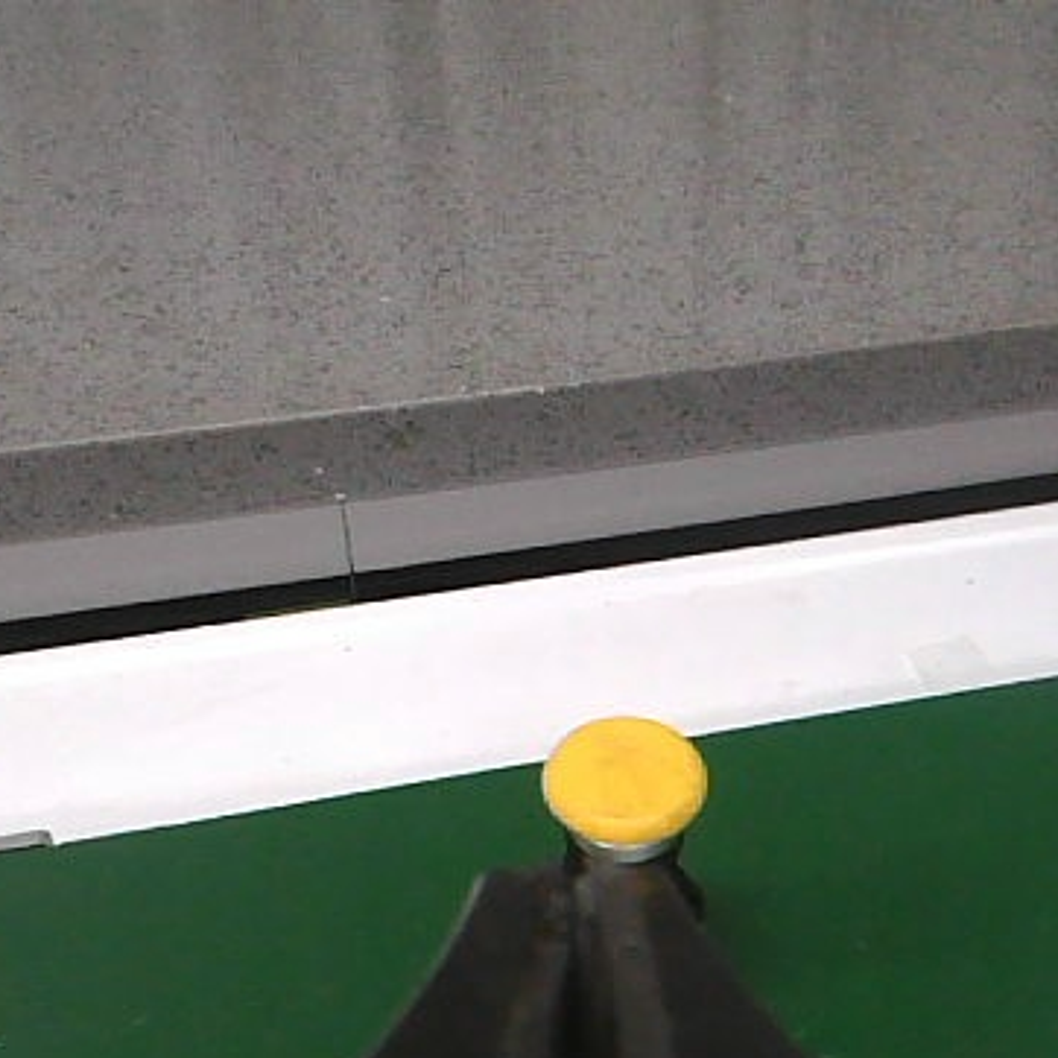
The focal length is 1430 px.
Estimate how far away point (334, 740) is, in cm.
53.4
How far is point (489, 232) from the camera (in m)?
0.629
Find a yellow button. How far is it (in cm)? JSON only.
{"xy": [621, 781], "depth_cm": 31.1}
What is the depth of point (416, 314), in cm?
57.8
